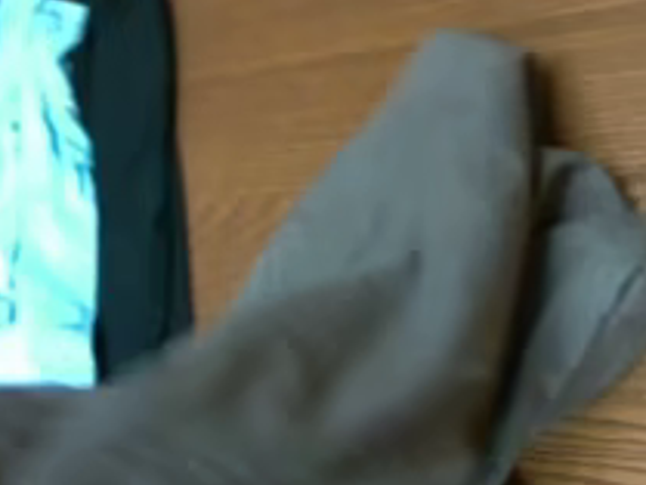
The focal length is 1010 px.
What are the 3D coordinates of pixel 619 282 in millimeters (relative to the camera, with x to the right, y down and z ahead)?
(138, 19, 453)

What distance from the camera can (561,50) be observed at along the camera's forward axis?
1.789ft

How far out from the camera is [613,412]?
49.7 cm

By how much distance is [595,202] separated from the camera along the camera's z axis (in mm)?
495

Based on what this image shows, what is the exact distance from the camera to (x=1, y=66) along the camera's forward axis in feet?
2.909

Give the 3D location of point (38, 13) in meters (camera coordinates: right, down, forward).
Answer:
(-0.214, -0.181, 0.862)

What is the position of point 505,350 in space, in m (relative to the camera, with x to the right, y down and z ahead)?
(0.088, 0.052, 0.478)

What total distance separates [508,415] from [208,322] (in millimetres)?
293

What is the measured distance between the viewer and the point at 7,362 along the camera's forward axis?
80.3 centimetres

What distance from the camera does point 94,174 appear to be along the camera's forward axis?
805mm

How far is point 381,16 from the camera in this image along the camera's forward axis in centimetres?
64.5

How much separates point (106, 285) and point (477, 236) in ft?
1.234

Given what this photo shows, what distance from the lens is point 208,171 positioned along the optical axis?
743mm

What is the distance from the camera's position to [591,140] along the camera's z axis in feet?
1.722
